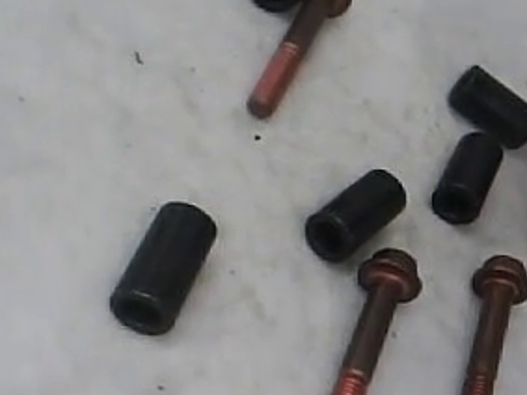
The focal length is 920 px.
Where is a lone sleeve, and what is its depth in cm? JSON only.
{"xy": [164, 269], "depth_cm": 23.4}
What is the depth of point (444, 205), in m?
0.321
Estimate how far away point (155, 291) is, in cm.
22.9
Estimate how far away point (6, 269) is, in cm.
22.8
